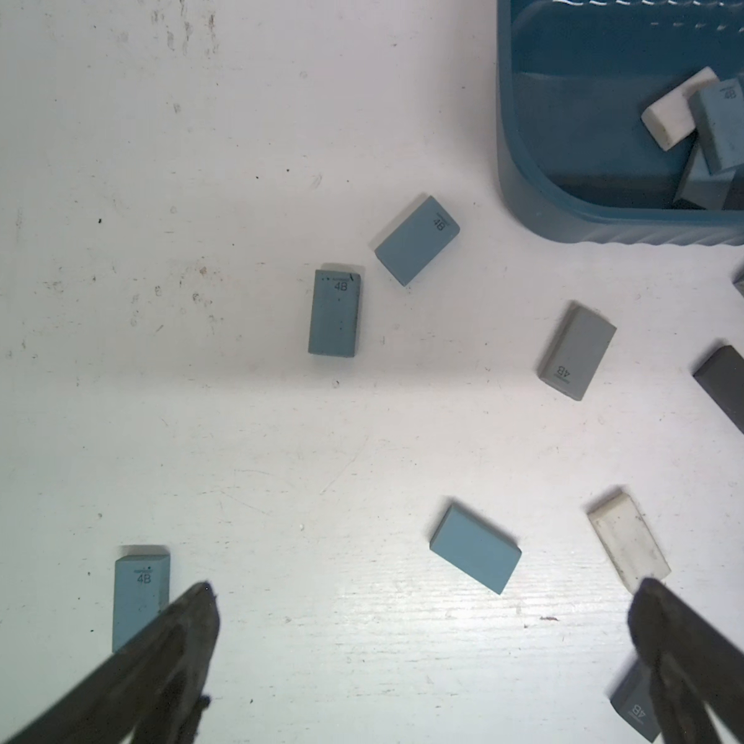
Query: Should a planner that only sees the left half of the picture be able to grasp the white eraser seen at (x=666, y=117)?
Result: no
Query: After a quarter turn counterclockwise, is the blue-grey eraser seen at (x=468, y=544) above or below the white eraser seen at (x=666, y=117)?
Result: below
